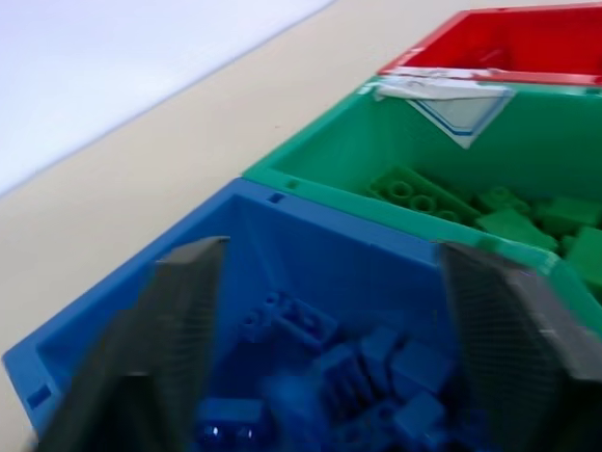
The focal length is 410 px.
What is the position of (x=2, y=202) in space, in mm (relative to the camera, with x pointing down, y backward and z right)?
(-28, -468, -344)

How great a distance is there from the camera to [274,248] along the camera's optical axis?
0.685ft

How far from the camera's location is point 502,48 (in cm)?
31.0

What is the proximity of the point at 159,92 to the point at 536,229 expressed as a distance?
507 millimetres

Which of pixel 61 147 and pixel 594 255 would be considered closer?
pixel 594 255

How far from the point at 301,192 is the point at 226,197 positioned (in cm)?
3.8

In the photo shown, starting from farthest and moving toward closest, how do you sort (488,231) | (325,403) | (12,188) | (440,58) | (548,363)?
(12,188)
(440,58)
(488,231)
(325,403)
(548,363)

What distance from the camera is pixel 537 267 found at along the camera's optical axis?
4.80 inches

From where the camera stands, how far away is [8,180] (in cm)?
47.5

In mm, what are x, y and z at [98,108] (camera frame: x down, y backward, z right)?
(-148, -515, -256)

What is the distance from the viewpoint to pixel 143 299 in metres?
0.07

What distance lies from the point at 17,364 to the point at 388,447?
0.14m

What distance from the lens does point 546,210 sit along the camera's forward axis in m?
0.22

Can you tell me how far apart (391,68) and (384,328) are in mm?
184

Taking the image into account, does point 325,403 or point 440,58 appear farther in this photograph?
point 440,58

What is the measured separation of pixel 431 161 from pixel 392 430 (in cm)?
17.1

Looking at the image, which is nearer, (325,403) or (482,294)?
(482,294)

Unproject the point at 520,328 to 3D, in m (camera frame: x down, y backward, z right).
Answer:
(0.017, -0.066, 0.036)

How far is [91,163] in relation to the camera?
485 mm

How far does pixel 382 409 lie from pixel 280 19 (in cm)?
64.6

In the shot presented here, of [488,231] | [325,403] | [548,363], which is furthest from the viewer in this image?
[488,231]

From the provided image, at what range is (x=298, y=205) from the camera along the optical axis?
18.6cm

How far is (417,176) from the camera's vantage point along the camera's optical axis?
0.839 feet
